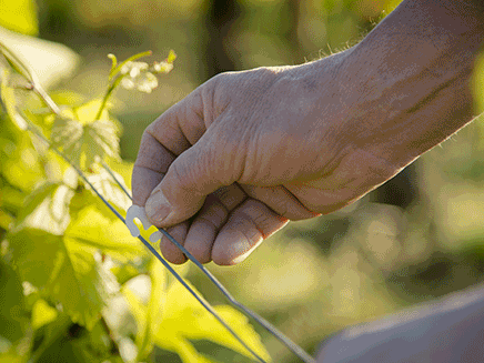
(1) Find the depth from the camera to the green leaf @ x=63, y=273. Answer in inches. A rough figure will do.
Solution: Maybe 15 inches.
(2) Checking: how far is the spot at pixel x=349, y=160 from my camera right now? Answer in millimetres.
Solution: Maybe 405 millimetres.
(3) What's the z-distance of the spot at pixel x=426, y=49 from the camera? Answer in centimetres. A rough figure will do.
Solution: About 35 centimetres.
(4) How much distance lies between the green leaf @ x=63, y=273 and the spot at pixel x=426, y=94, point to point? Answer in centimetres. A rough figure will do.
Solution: About 26 centimetres apart.
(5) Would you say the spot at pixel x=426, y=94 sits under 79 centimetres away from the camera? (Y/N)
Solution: Y.
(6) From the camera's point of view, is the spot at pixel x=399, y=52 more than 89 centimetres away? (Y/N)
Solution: N.
